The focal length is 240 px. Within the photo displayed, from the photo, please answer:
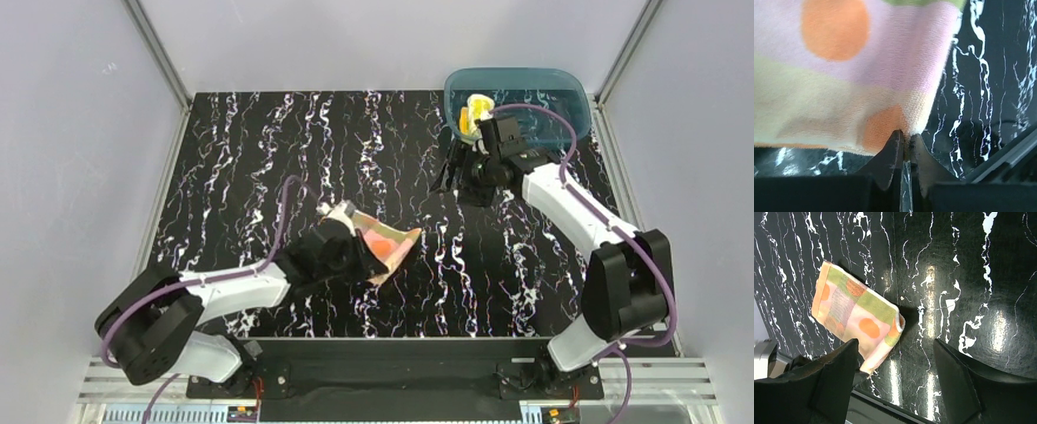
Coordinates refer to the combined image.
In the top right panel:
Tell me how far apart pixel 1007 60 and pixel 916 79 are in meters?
0.225

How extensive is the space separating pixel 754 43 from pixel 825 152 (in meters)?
0.084

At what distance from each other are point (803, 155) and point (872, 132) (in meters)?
0.056

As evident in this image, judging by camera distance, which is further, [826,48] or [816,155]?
[816,155]

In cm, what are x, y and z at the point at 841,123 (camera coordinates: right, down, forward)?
(-3.4, 1.1, 15.6)

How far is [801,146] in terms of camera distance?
0.159 m

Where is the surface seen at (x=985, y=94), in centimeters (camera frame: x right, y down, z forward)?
(11.1, -1.5, 29.5)

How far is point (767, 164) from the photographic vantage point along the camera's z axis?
0.155 meters

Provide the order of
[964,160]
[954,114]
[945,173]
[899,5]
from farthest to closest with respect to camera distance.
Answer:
[964,160] > [954,114] > [899,5] > [945,173]

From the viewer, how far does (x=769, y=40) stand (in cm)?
13.7

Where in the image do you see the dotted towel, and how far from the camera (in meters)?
(842,50), 0.158 meters

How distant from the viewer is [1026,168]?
0.406 metres

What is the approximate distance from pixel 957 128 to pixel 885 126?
5.94 inches

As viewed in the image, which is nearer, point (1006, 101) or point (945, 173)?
point (945, 173)

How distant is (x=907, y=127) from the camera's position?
0.137 m

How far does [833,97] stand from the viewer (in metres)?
0.157

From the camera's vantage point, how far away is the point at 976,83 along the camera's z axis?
0.918 ft

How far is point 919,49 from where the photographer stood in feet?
0.484
